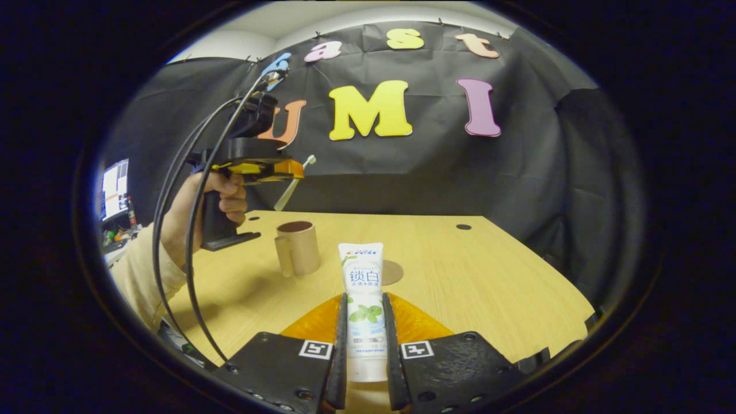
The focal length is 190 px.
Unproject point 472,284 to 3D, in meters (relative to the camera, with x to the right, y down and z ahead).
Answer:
(0.172, 0.138, 0.249)

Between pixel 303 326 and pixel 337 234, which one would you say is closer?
pixel 303 326

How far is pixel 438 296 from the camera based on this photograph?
23.6 cm

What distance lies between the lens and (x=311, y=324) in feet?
0.293

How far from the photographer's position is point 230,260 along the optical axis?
33.1 centimetres

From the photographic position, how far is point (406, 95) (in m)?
0.610

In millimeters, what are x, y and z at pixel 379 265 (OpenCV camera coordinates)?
(8, 52, 150)

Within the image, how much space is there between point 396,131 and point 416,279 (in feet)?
1.987

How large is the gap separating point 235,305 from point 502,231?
0.683 m

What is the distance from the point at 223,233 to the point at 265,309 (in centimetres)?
14.3

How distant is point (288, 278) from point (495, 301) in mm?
349

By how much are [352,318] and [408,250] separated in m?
0.308

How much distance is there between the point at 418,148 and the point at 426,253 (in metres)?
0.457

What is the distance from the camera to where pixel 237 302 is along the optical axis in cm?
20.4

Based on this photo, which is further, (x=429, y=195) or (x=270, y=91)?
(x=270, y=91)

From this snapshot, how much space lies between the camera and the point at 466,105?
0.517 metres

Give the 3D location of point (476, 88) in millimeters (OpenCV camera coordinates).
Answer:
(419, -548, 467)

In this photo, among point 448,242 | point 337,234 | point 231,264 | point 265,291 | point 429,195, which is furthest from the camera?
point 429,195

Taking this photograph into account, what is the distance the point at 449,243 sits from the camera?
0.418 meters

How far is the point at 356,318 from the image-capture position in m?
0.104

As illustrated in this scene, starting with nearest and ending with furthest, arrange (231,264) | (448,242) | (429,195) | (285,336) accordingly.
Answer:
(285,336)
(231,264)
(448,242)
(429,195)

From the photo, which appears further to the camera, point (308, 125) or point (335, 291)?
point (308, 125)

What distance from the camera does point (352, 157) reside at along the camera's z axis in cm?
71.2
